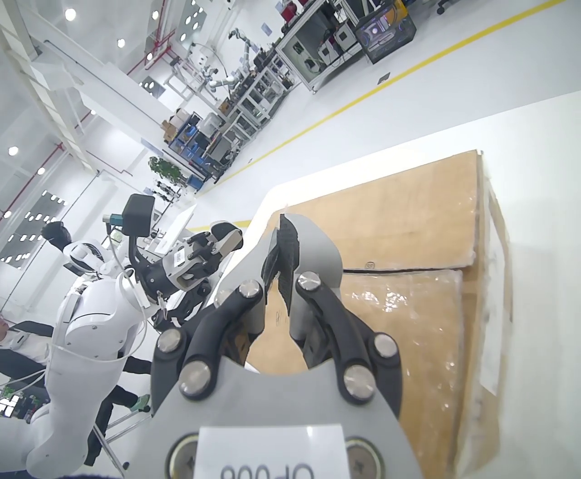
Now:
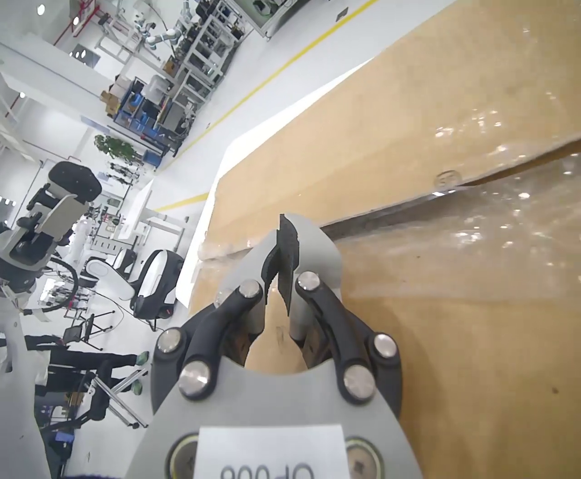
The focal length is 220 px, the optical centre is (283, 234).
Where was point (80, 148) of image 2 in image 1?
[134, 164]
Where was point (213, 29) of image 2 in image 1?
[266, 78]
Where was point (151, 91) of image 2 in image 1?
[205, 126]
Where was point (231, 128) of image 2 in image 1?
[270, 165]
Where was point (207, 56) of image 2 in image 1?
[258, 101]
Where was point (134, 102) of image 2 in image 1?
[189, 133]
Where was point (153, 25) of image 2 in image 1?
[216, 71]
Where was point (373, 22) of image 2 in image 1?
[410, 89]
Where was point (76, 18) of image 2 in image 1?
[150, 54]
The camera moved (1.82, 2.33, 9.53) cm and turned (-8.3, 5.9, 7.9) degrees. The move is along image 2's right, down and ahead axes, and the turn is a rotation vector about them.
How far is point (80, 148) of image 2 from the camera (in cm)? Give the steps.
Same point in image 1: (134, 164)
Lens distortion: too large to triangulate
Depth ≈ 513.5 cm
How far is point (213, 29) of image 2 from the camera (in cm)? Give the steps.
Same point in image 1: (266, 78)
Lens distortion: too large to triangulate
Depth ≈ 389.9 cm
